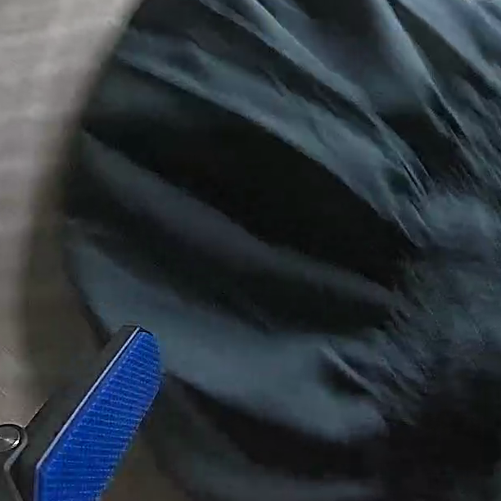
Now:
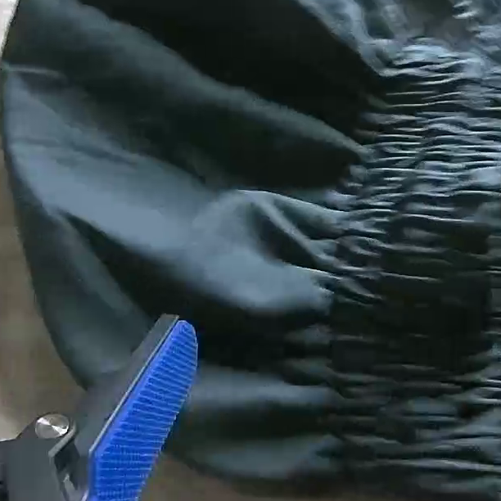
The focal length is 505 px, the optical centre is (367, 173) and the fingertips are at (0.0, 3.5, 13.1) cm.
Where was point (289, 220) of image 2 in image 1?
[342, 359]
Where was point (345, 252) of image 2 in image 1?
[390, 381]
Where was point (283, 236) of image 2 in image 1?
[340, 373]
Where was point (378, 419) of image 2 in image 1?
[421, 500]
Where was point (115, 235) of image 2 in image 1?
[200, 381]
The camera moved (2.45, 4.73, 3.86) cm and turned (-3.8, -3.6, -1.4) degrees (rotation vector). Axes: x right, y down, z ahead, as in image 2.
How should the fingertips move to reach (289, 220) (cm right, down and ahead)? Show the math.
In image 1: (342, 359)
Lens distortion: too large to triangulate
Estimated depth ≈ 13.8 cm
Right of the camera = (x − centre x) × depth / focal length = (289 − 367) × 13.8 / 505 = -2.1 cm
Down from the camera = (y − centre y) × depth / focal length = (220 − 173) × 13.8 / 505 = 1.3 cm
Offset = (right, down, depth) − fingertips = (-2.1, 1.3, 13.8) − (0.0, 3.5, 13.1) = (-2.1, -2.2, 0.7) cm
Is that point where the fingertips would close? no
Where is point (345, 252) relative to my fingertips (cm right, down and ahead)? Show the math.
In image 1: (390, 381)
Lens distortion: too large to triangulate
Estimated depth ≈ 13.4 cm
Right of the camera = (x − centre x) × depth / focal length = (345 − 367) × 13.4 / 505 = -0.6 cm
Down from the camera = (y − centre y) × depth / focal length = (252 − 173) × 13.4 / 505 = 2.1 cm
Offset = (right, down, depth) − fingertips = (-0.6, 2.1, 13.4) − (0.0, 3.5, 13.1) = (-0.6, -1.4, 0.3) cm
Is that point where the fingertips would close? maybe
